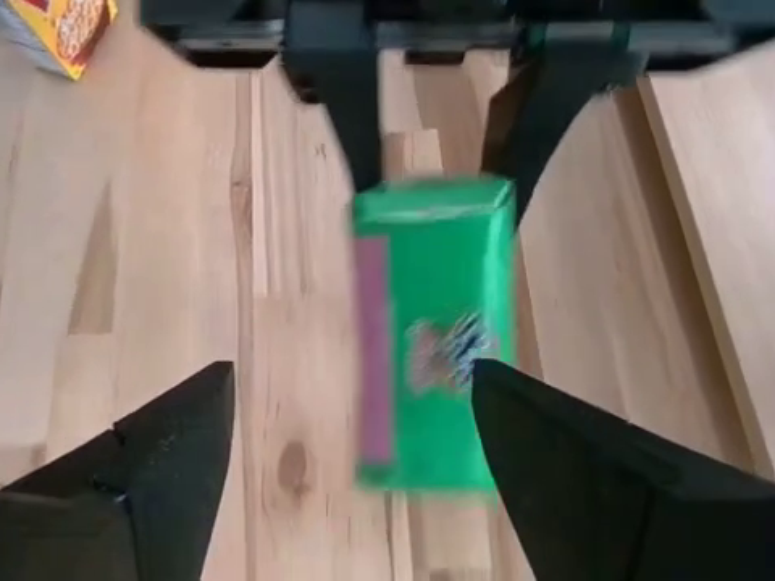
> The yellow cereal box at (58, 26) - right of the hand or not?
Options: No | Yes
No
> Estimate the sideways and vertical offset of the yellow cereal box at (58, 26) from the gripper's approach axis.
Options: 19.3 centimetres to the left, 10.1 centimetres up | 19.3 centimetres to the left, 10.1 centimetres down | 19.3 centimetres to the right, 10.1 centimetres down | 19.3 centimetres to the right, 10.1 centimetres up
19.3 centimetres to the left, 10.1 centimetres up
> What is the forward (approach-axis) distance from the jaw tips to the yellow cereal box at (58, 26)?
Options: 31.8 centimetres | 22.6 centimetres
31.8 centimetres
